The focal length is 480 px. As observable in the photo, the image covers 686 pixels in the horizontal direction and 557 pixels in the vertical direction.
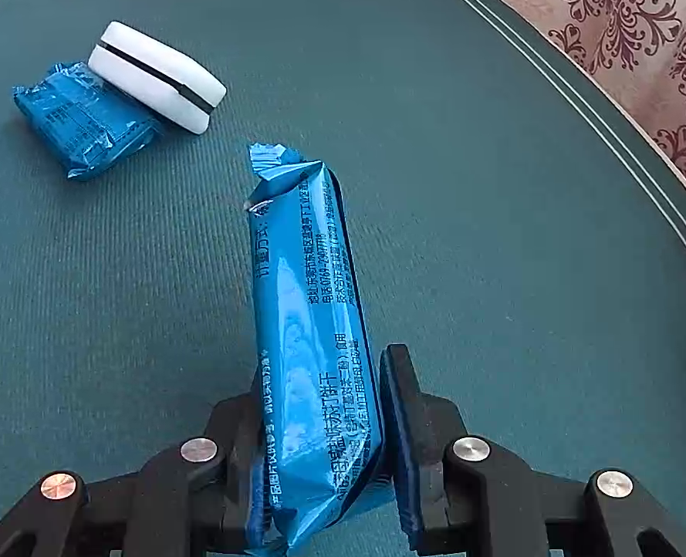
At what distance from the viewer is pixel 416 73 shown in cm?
27.7

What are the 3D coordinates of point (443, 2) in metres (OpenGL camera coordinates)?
(0.086, 0.231, -0.346)

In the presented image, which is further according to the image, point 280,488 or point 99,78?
point 99,78

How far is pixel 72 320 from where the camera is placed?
0.529 feet

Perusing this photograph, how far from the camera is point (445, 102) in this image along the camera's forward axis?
0.264m

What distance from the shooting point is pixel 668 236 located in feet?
0.752

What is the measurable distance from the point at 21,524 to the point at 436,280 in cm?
16.9

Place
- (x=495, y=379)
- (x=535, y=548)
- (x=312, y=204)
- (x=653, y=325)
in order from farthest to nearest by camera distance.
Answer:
1. (x=653, y=325)
2. (x=495, y=379)
3. (x=312, y=204)
4. (x=535, y=548)

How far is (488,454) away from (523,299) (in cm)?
12.7

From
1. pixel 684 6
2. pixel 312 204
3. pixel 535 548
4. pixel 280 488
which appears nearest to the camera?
pixel 535 548

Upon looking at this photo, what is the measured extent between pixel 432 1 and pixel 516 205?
9.03 inches

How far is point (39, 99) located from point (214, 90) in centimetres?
9.4

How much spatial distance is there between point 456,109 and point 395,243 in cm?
11.2

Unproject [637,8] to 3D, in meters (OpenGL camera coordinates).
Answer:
(0.216, 0.190, -0.254)

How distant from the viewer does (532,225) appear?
0.714ft

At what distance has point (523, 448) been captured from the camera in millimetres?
158

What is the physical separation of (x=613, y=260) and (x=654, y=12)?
19.9 cm

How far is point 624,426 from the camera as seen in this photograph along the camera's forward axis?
16.5 cm

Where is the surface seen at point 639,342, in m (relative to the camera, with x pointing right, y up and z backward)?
(0.136, -0.032, -0.187)

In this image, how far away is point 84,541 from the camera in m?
0.063

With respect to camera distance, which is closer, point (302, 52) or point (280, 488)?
point (280, 488)

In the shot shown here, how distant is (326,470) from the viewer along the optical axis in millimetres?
81

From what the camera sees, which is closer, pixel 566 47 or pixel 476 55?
pixel 476 55
